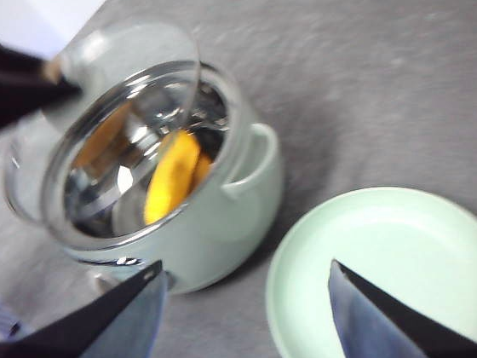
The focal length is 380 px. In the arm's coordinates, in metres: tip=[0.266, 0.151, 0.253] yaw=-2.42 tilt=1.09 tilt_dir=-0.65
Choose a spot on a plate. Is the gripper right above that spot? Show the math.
Plate: at (394, 282)
Spot straight below the gripper: below the picture
Gap right in the picture ≈ 0.054 m
Gap up in the picture ≈ 0.092 m
Picture right, in the arm's axes = (cos(yaw), sin(yaw)) = (cos(-2.42), sin(-2.42)) = (-0.751, -0.661)
Picture up, in the arm's axes = (-sin(yaw), cos(yaw)) = (0.661, -0.751)
Move = gap right × picture right + gap up × picture up = 0.054 × (-0.751, -0.661) + 0.092 × (0.661, -0.751) = (0.020, -0.105) m
Goal = tip + move = (0.266, 0.151) + (0.020, -0.105) = (0.286, 0.046) m
Length of the move = √(0.020² + (-0.105)²) = 0.107 m
Lined up (within 0.02 m)? 0.107 ≥ 0.02, so no
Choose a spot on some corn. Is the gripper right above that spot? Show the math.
Corn: at (173, 176)
Spot straight below the gripper: below the picture
Gap right in the picture ≈ -0.145 m
Gap up in the picture ≈ 0.217 m
Picture right, in the arm's axes = (cos(yaw), sin(yaw)) = (cos(-2.42), sin(-2.42)) = (-0.751, -0.661)
Picture up, in the arm's axes = (-sin(yaw), cos(yaw)) = (0.661, -0.751)
Move = gap right × picture right + gap up × picture up = -0.145 × (-0.751, -0.661) + 0.217 × (0.661, -0.751) = (0.252, -0.067) m
Goal = tip + move = (0.266, 0.151) + (0.252, -0.067) = (0.518, 0.084) m
Length of the move = √(0.252² + (-0.067)²) = 0.261 m
Lined up (within 0.02 m)? 0.261 ≥ 0.02, so no
